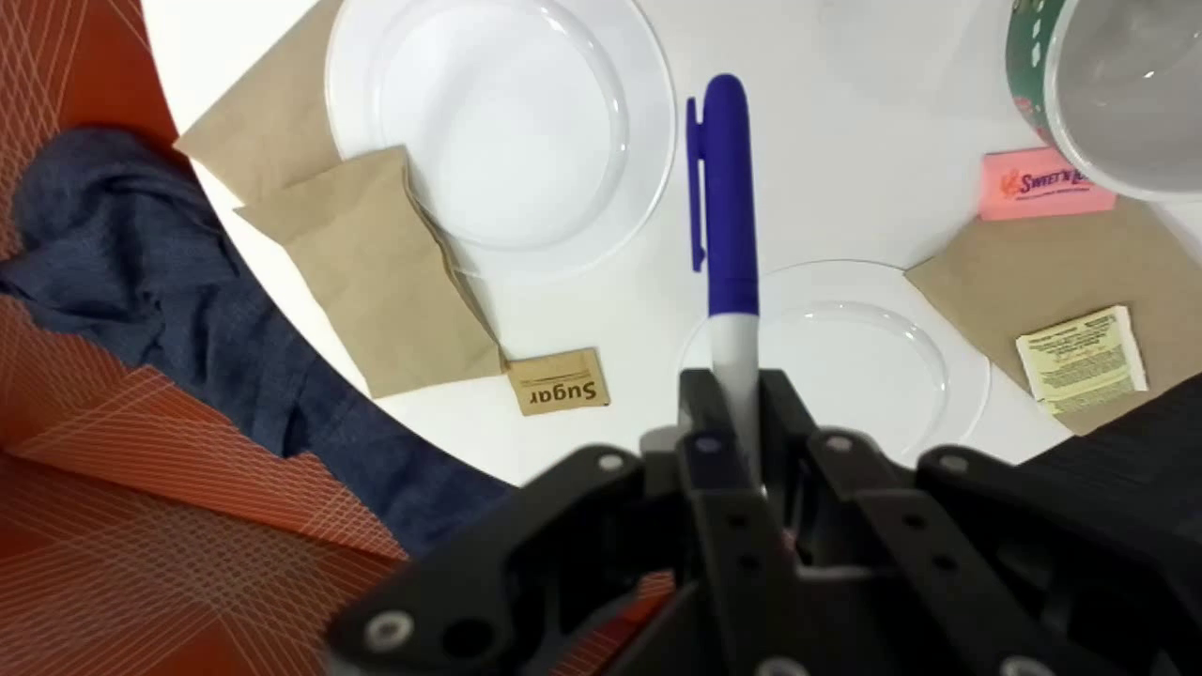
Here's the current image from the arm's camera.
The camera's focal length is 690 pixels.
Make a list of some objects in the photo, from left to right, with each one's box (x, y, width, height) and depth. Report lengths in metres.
- dark blue cloth: [0, 129, 509, 426], 0.714 m
- brown paper napkin: [175, 0, 167, 203], 0.383 m
- brown paper napkin: [239, 148, 265, 248], 0.421 m
- white plate: [326, 0, 350, 281], 0.363 m
- brown sugar packet: [508, 348, 102, 68], 0.454 m
- white plate: [682, 261, 309, 204], 0.407 m
- white plate: [808, 0, 174, 106], 0.320 m
- brown paper napkin: [906, 200, 296, 234], 0.372 m
- pink sweetener packet: [979, 147, 138, 74], 0.340 m
- white and green bowl: [1007, 0, 195, 201], 0.306 m
- yellow sweetener packet: [1016, 305, 132, 110], 0.387 m
- black cloth: [1020, 376, 182, 166], 1.269 m

